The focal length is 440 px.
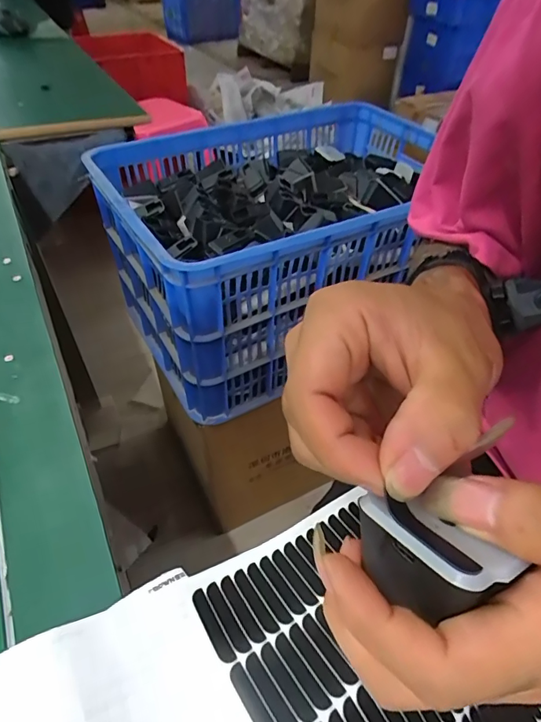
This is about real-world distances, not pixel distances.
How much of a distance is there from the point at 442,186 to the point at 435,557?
0.928 feet

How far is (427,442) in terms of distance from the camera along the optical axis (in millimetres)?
138

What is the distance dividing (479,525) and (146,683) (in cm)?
16.0

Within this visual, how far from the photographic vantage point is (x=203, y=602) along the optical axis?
23.2 centimetres

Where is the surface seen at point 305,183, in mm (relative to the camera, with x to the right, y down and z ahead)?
(59, -300, 750)

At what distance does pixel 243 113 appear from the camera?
1.705 meters

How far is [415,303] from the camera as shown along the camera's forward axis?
0.170 m

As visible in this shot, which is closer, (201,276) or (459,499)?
(459,499)

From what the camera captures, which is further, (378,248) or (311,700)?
(378,248)

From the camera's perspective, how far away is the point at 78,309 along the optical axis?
1357mm

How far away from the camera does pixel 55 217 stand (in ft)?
2.676

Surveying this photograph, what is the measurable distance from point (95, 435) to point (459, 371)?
1.094m

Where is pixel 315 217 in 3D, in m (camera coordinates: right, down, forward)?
(0.065, -0.207, 0.639)

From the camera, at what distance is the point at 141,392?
1.241 metres

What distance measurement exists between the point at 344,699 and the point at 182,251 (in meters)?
0.529

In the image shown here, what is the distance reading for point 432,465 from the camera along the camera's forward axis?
14.0 centimetres

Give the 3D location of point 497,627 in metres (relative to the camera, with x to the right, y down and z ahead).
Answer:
(0.061, 0.072, 0.119)

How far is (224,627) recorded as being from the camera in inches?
8.93

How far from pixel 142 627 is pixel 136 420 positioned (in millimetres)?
1002

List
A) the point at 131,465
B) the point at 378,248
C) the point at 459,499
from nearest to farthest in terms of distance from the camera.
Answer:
the point at 459,499
the point at 378,248
the point at 131,465

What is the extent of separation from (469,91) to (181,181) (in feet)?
1.801

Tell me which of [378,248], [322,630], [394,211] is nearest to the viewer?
[322,630]

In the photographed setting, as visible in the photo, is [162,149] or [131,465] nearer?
[162,149]
